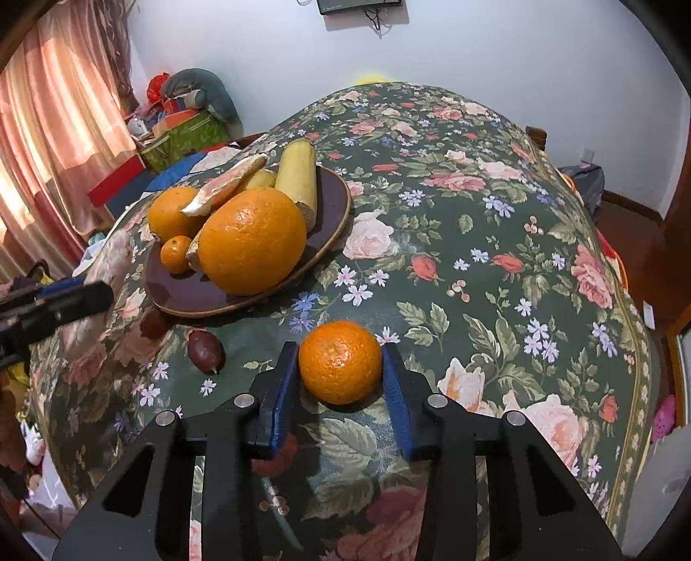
* **distance point (389, 485) to the small mandarin at pixel (340, 361):** 6 centimetres.
* **point (263, 86) vs point (290, 259) nearer camera:** Point (290, 259).
* **point-to-point distance point (217, 273)–point (289, 302):** 5 centimetres.
* **more distant: point (431, 398) or point (217, 273):** Point (217, 273).
* **the small mandarin at pixel (340, 361) observed depth:** 10 centimetres.
* **estimated depth of point (289, 302):** 16 centimetres.
